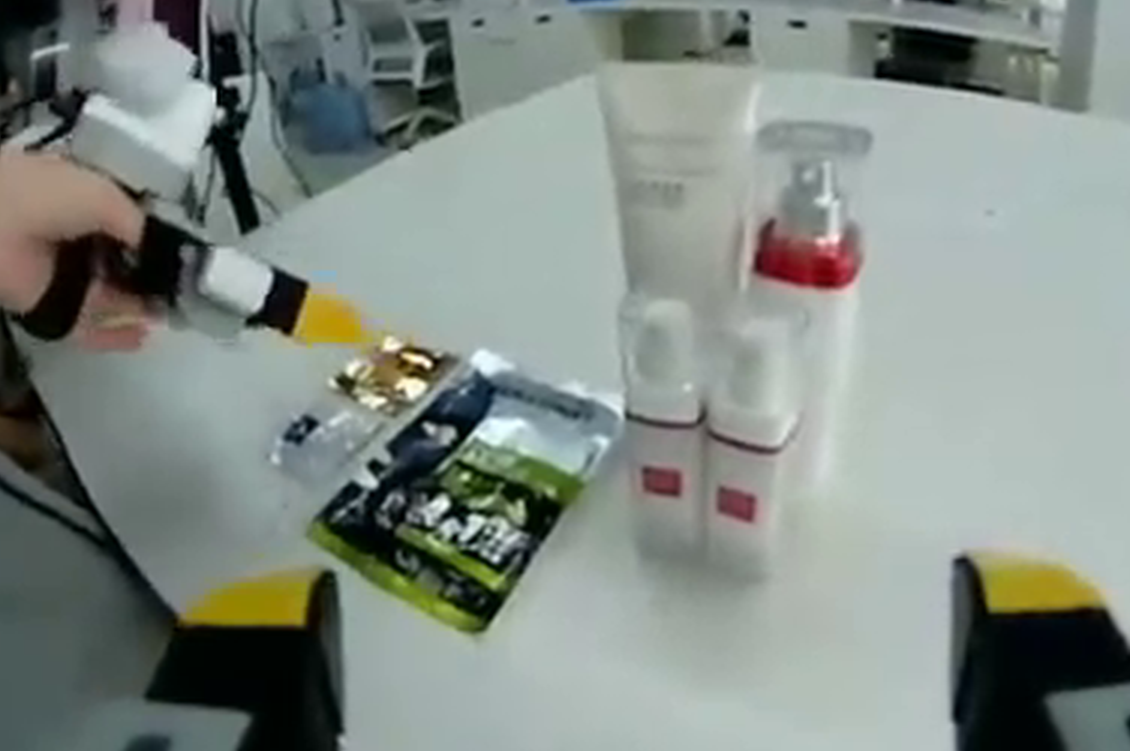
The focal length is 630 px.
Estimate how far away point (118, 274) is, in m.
0.22
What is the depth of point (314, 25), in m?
3.38
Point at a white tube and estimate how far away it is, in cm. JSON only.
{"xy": [680, 121], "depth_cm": 21.6}
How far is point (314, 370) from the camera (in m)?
0.38
